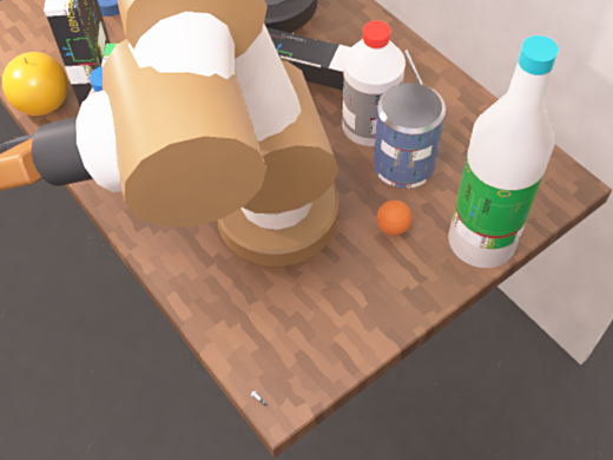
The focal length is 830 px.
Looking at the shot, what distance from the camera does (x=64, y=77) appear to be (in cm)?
103.2

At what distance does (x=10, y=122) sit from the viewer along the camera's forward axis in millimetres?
2196

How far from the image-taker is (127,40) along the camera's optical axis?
61.0 centimetres

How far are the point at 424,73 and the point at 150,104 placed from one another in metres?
0.57

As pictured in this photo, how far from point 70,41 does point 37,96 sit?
0.10 meters

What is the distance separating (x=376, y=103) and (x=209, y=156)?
1.331ft

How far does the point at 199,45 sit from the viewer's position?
608mm

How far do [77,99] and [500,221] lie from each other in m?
0.57

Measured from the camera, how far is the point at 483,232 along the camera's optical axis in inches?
34.26

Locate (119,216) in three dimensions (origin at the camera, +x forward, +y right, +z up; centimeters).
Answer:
(97.3, -22.2, 1.6)

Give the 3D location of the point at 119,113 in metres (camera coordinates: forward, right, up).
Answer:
(0.611, -0.140, 0.087)

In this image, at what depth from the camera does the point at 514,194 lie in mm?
807

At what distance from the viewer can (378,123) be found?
0.92 m

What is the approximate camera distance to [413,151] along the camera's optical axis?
922 mm

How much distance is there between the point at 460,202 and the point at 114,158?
39.5cm

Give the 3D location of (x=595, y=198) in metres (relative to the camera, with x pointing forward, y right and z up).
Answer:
(0.974, 0.336, 0.037)

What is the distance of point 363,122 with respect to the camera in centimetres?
98.6
